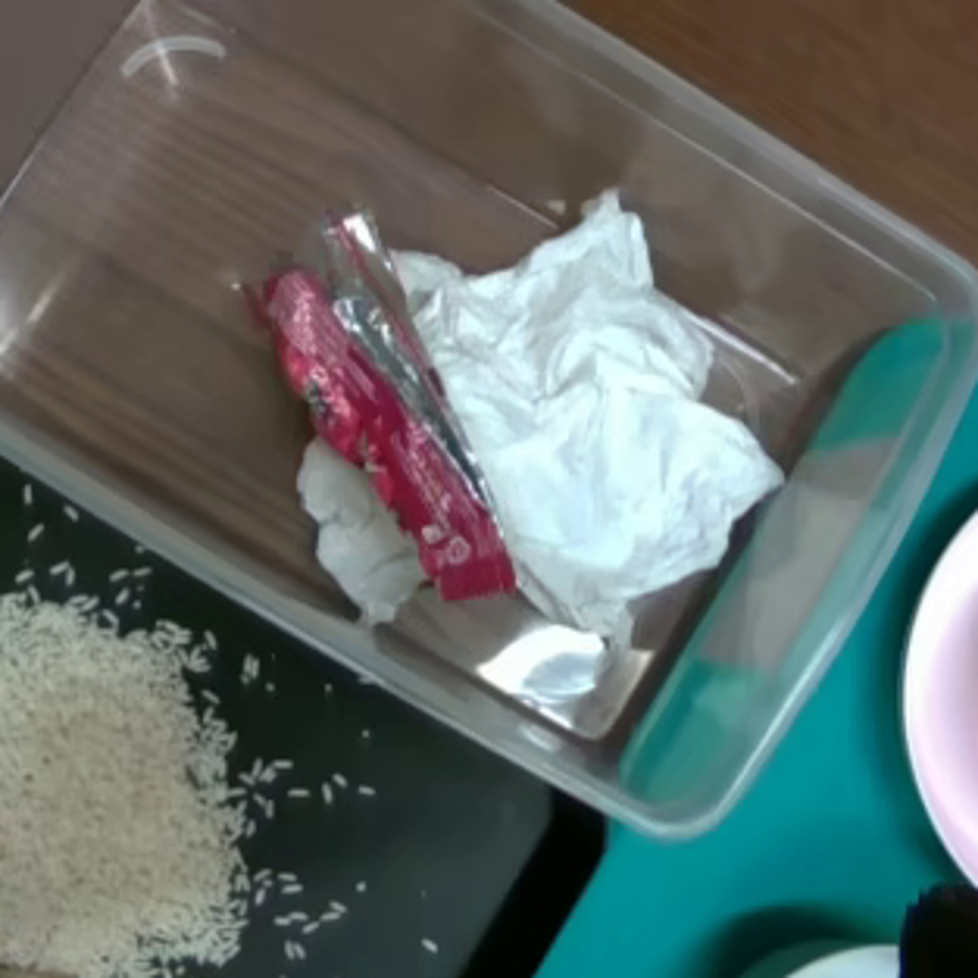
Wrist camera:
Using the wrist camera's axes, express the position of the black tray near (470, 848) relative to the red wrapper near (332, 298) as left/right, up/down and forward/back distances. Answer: right 4.6 centimetres; down 18.6 centimetres; forward 4.2 centimetres
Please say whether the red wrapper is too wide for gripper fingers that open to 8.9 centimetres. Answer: no
